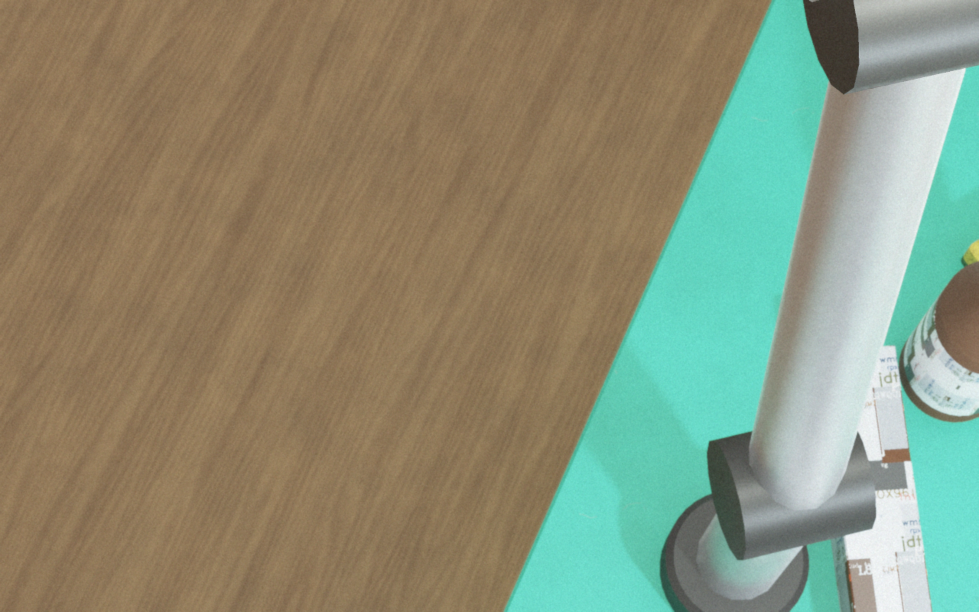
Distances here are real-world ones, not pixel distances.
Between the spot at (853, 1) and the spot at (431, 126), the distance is 5.2 feet.
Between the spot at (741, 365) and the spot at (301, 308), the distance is 3.1 feet.
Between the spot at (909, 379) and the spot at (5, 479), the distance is 3.6 feet.
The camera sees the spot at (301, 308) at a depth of 7.6 feet.
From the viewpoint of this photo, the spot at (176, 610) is 7.3 feet away.
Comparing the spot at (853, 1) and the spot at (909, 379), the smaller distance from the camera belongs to the spot at (853, 1).
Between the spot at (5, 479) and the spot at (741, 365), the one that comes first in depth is the spot at (741, 365).
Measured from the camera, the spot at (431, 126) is 7.9 feet away.
